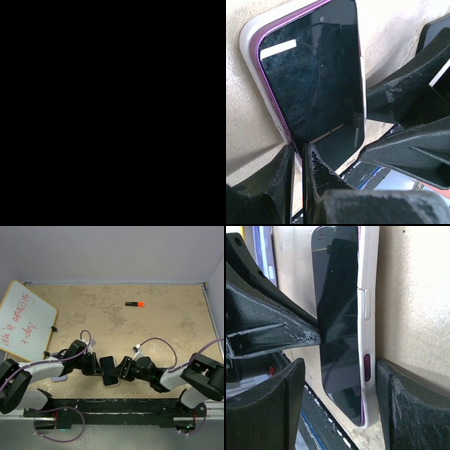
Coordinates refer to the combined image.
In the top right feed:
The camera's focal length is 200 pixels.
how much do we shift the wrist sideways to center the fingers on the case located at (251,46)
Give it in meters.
Maybe 0.021 meters to the left.
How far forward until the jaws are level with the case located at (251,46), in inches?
0.3 inches in the pointing direction.
